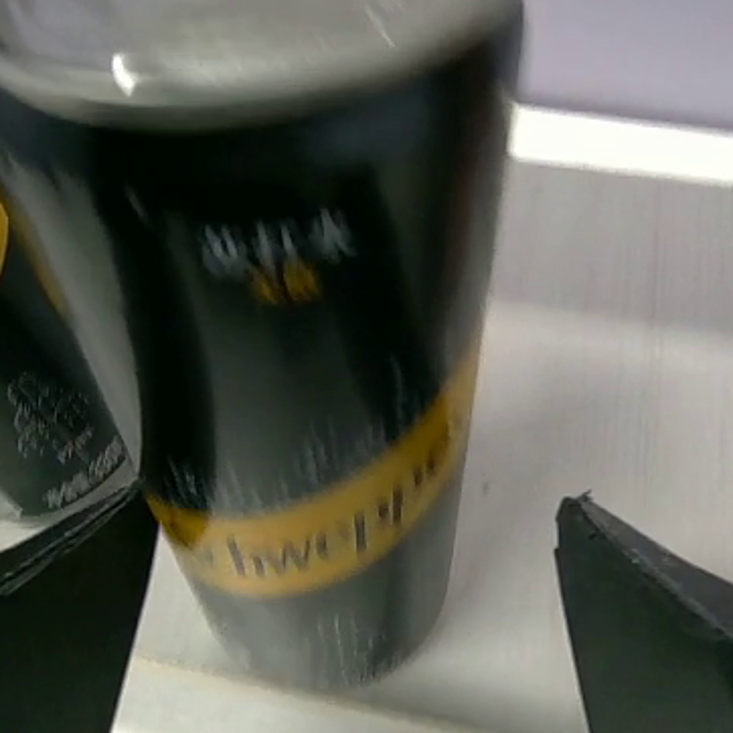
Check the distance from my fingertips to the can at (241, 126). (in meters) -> about 0.097 meters
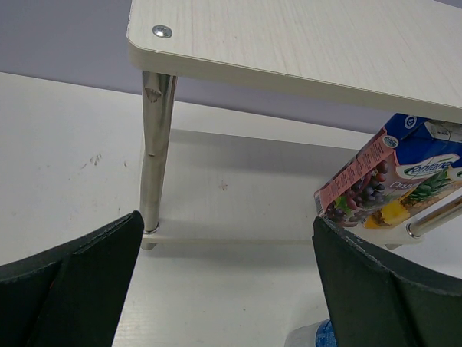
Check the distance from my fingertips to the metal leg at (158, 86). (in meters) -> about 0.116 meters
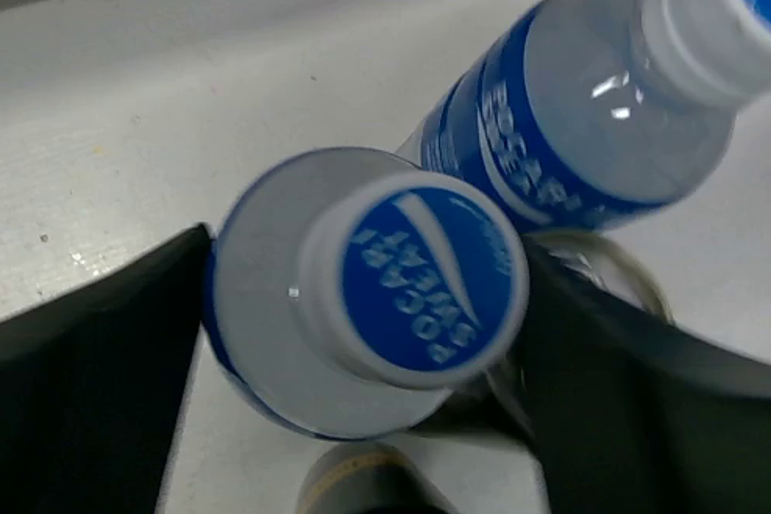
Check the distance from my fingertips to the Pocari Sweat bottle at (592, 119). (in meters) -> about 0.062 meters
